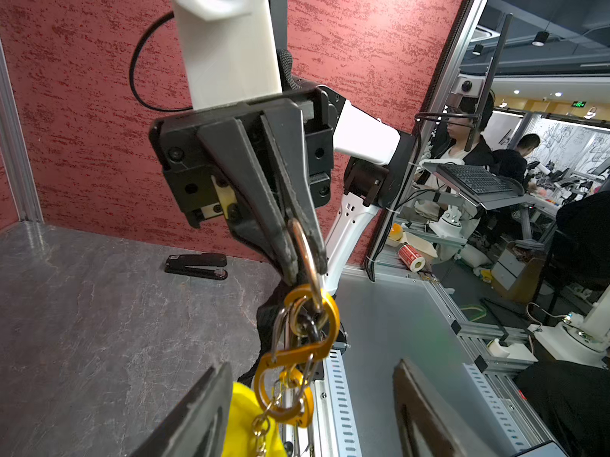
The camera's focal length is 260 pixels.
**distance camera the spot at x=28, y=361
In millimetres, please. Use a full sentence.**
The spot at x=28, y=361 sits 436 mm from the camera.

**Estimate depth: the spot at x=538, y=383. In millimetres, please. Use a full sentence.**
Relative to the camera, the spot at x=538, y=383 sits at a depth of 604 mm.

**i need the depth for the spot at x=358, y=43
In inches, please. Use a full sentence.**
The spot at x=358, y=43 sits 24.2 in from the camera.

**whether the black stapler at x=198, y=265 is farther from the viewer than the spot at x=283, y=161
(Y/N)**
Y

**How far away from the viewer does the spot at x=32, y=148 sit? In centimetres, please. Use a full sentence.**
Along the camera's viewing axis, the spot at x=32, y=148 is 68.0 cm out.

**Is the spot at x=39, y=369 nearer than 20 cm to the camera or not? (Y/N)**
N

